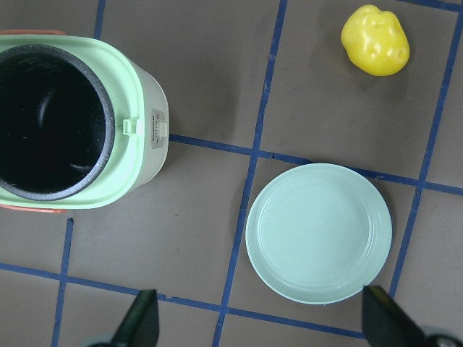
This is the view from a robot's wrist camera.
planar gripper move to the pepper	right by 16.1 centimetres, up by 19.7 centimetres
forward distance from the jaw tips along the gripper's pointing direction to the pepper	26.7 centimetres
